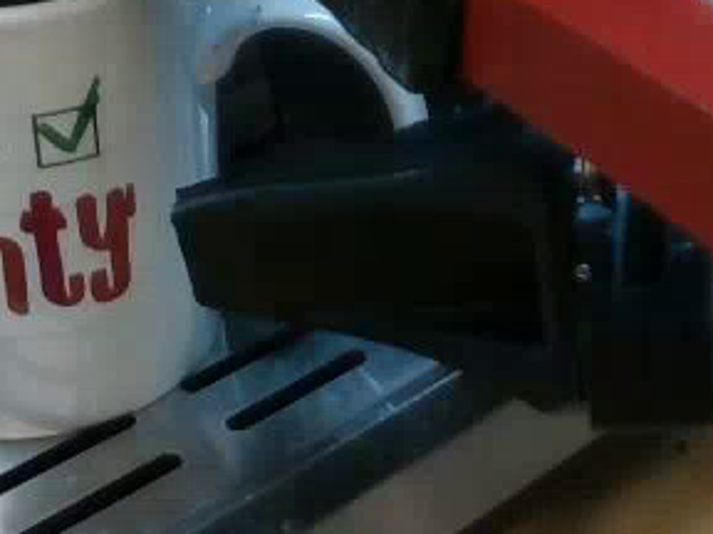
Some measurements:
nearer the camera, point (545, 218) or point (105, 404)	point (545, 218)
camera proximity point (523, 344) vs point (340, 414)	point (523, 344)
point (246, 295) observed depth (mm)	264
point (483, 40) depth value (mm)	178
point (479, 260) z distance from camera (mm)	234
